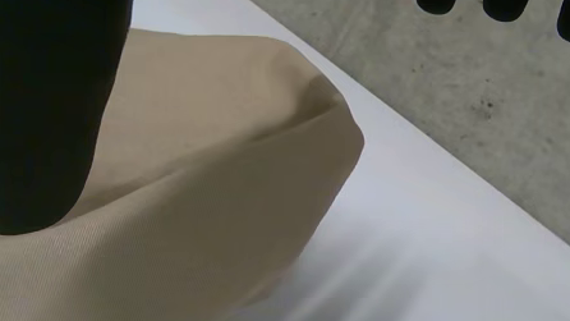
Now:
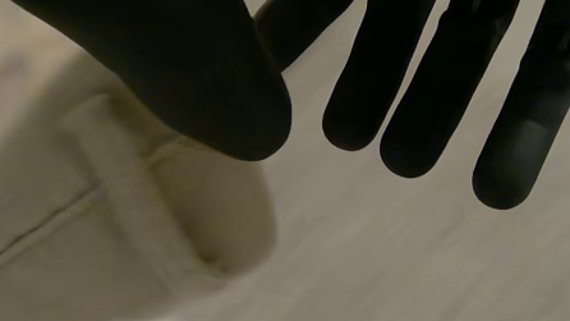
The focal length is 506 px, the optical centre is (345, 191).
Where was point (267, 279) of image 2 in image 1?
[534, 45]
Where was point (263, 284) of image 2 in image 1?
[530, 53]
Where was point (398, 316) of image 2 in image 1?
out of view
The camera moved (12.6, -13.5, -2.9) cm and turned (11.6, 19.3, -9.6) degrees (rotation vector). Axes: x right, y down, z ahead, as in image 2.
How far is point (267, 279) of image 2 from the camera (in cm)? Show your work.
Same point in image 1: (534, 45)
Lens distortion: small
With the camera's turn undone = (534, 45) rotated by (-11.6, -19.3, 9.6) degrees = (364, 174)
Parallax in y = 174 − 279 = -105 px
Pixels from centre = 174 − 191 = -17 px
Depth = (focal length × move down − pixels from centre × move ahead) ÷ parallax = (506 × (-13.5) − (-17) × (-2.9)) ÷ (-105) = (-6831 − 49.3) ÷ (-105) = -6880.3 ÷ (-105) = 65.5 cm
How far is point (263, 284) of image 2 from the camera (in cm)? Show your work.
Same point in image 1: (530, 53)
Lens distortion: small
With the camera's turn undone = (530, 53) rotated by (-11.6, -19.3, 9.6) degrees = (360, 180)
Parallax in y = 180 − 284 = -104 px
Pixels from centre = 180 − 191 = -11 px
Depth = (focal length × move down − pixels from centre × move ahead) ÷ parallax = (506 × (-13.5) − (-11) × (-2.9)) ÷ (-104) = (-6831 − 31.9) ÷ (-104) = -6862.9 ÷ (-104) = 66.0 cm
